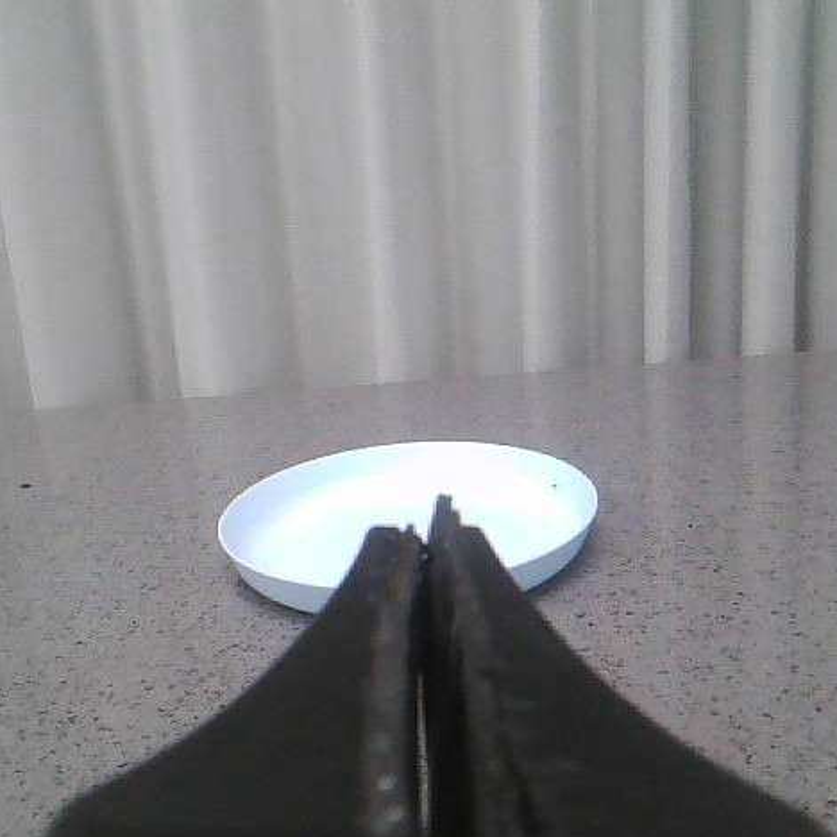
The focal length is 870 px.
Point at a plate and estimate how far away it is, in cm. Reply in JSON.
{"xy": [394, 512], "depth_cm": 48.1}
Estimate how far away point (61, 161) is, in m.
0.75
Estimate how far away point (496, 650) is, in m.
0.09
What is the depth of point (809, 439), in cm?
54.4
